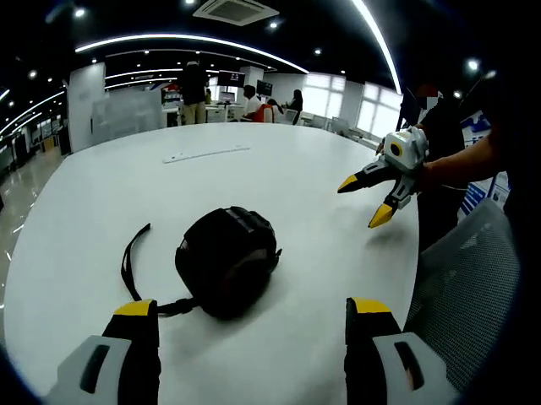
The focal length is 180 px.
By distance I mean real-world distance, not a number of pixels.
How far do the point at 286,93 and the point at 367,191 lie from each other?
286.80 inches

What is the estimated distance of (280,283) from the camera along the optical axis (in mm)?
182

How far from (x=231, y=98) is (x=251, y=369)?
5.596 m

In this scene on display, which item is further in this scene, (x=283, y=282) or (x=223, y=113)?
(x=223, y=113)

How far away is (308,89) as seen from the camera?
5.363 metres

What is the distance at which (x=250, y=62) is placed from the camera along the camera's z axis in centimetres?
501.0

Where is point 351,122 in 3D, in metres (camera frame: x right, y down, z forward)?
(2.938, -3.036, 4.813)

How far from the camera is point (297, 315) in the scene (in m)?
0.153

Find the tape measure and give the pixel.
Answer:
[226,258]

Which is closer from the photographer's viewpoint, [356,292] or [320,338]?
[320,338]

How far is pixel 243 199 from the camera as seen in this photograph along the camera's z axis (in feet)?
0.998

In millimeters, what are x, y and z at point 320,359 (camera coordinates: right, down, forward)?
(53, 129, 115)

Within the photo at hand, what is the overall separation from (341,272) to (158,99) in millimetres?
1219

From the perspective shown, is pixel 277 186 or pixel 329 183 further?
pixel 329 183

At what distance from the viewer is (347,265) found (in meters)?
0.211

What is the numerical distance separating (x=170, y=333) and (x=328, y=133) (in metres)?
1.533

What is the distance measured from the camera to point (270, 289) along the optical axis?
0.174 metres

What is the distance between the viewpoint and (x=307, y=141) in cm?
80.7
